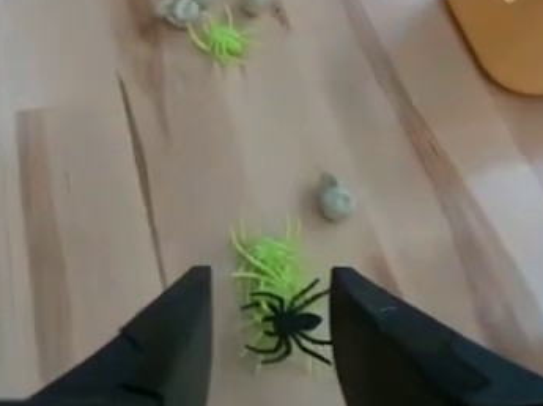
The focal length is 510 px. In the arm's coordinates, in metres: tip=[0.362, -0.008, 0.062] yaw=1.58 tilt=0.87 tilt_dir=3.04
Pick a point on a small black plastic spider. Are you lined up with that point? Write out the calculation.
Small black plastic spider: at (290, 321)
Where the gripper would land if lowered vertically: (237, 365)
Offset right in the picture ≈ 0.019 m
Offset up in the picture ≈ 0.015 m
Picture right, in the arm's axes = (cos(yaw), sin(yaw)) = (cos(1.58), sin(1.58)) = (-0.009, 1.000)
Picture up, in the arm's axes = (-sin(yaw), cos(yaw)) = (-1.000, -0.009)
Move = offset right × picture right + offset up × picture up = 0.019 × (-0.009, 1.000) + 0.015 × (-1.000, -0.009) = (-0.015, 0.019) m
New position = tip + move = (0.362, -0.008) + (-0.015, 0.019) = (0.347, 0.011) m
Length of the move = √((-0.015)² + 0.019²) = 0.024 m
Lined up (within 0.02 m)? 0.024 ≥ 0.02, so no
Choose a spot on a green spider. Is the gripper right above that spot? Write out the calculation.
Green spider: at (227, 41)
Where the gripper would land if lowered vertically: (237, 365)
Offset right in the picture ≈ -0.005 m
Offset up in the picture ≈ 0.144 m
Picture right, in the arm's axes = (cos(yaw), sin(yaw)) = (cos(1.58), sin(1.58)) = (-0.009, 1.000)
Picture up, in the arm's axes = (-sin(yaw), cos(yaw)) = (-1.000, -0.009)
Move = offset right × picture right + offset up × picture up = -0.005 × (-0.009, 1.000) + 0.144 × (-1.000, -0.009) = (-0.144, -0.006) m
New position = tip + move = (0.362, -0.008) + (-0.144, -0.006) = (0.218, -0.014) m
Length of the move = √((-0.144)² + (-0.006)²) = 0.144 m
Lined up (within 0.02 m)? 0.144 ≥ 0.02, so no
